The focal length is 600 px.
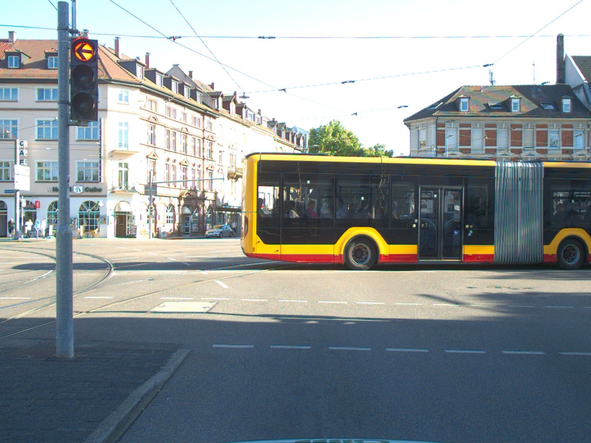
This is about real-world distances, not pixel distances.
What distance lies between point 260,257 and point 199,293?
17.9 ft

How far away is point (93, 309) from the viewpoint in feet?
30.9

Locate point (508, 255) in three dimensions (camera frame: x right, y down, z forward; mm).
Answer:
(6435, 982, 17868)

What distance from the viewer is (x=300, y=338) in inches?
294

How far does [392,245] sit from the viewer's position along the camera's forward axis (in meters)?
17.4

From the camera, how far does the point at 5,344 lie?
6847 millimetres

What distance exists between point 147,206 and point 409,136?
27.3m

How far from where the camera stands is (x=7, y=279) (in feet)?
46.3

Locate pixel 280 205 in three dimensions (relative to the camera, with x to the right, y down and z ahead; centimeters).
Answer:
(-41, -44, 1714)

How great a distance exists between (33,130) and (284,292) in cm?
5316

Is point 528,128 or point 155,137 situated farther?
point 155,137

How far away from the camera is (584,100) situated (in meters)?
58.5

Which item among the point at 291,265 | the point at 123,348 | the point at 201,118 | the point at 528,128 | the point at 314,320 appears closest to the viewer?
the point at 123,348

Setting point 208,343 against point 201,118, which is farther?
point 201,118

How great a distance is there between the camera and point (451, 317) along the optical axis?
929cm

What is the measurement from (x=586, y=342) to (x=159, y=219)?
192 feet

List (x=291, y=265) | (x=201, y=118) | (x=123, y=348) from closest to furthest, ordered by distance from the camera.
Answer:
(x=123, y=348) → (x=291, y=265) → (x=201, y=118)

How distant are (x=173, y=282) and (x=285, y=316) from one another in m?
5.02

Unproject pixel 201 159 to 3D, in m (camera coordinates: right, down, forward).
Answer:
(-11.43, -7.20, 73.17)

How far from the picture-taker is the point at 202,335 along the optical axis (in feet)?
25.1

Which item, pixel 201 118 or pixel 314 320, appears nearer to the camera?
pixel 314 320

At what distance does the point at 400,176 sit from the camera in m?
17.3

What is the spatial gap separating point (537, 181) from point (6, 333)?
1532 cm
